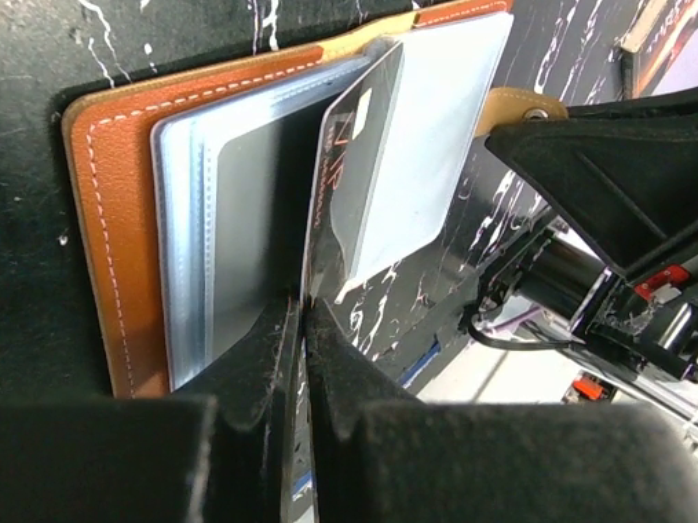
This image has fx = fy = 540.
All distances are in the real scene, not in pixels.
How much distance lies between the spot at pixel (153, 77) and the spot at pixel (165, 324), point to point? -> about 57 millimeters
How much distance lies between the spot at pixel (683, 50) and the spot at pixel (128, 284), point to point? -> about 685 millimeters
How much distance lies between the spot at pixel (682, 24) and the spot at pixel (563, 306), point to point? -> about 265 millimeters
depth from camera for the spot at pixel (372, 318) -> about 261 millimeters
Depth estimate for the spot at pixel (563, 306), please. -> about 470 millimeters
